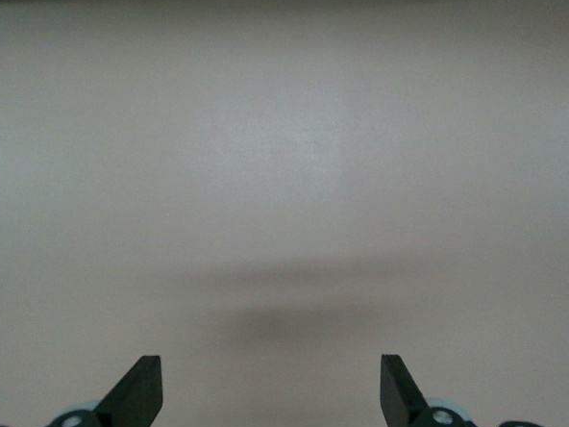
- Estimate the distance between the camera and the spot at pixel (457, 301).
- 57.3 centimetres
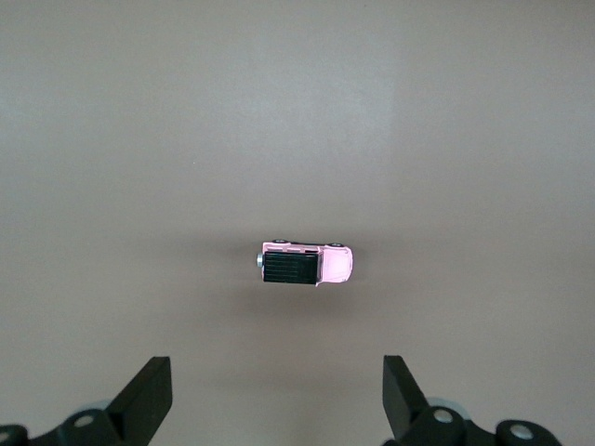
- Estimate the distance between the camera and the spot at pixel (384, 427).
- 56.8 centimetres
